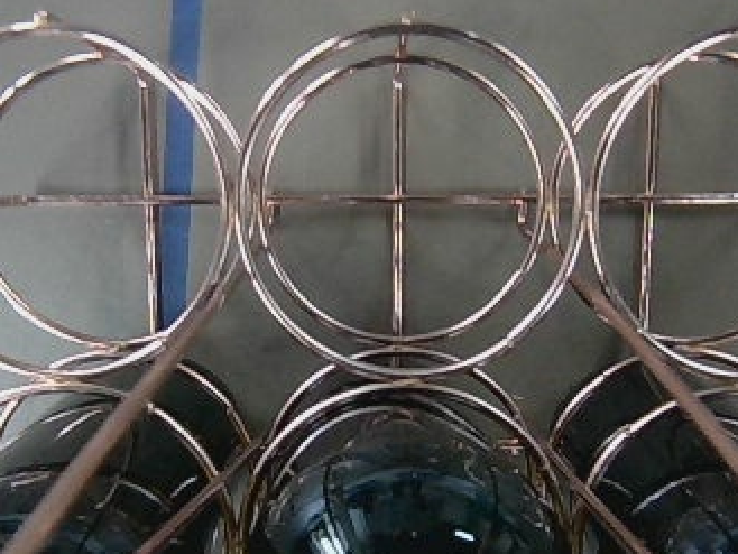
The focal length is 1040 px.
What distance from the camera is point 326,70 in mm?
365

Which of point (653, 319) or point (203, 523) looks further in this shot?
point (653, 319)

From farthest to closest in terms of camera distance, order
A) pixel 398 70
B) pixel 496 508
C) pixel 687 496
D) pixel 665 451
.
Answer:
1. pixel 398 70
2. pixel 665 451
3. pixel 687 496
4. pixel 496 508

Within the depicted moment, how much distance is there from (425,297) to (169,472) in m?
0.142

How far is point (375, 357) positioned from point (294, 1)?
126mm

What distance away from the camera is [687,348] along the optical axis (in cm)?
35.5

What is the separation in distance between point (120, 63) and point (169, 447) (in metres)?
0.159

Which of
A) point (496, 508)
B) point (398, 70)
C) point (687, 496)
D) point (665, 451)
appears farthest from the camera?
point (398, 70)

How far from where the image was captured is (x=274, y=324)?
0.373 metres

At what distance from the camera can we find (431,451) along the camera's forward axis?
0.211m

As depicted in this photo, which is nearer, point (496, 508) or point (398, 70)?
point (496, 508)

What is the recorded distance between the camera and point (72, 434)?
258mm

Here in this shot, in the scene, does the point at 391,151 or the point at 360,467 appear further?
the point at 391,151

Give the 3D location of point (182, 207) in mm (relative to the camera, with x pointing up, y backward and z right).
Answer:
(24, -370, -66)

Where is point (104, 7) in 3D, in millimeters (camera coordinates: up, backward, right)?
(92, -365, -91)

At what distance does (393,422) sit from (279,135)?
165 millimetres

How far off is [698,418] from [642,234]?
11.9 cm

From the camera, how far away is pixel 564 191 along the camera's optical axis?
14.43 inches

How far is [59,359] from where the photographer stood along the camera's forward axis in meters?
0.376

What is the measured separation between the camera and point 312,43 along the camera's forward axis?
36.5 centimetres

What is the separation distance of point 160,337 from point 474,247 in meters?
0.114

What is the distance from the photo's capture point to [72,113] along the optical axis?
14.48 inches

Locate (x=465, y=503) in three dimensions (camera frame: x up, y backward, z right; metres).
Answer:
(-0.044, -0.198, 0.019)
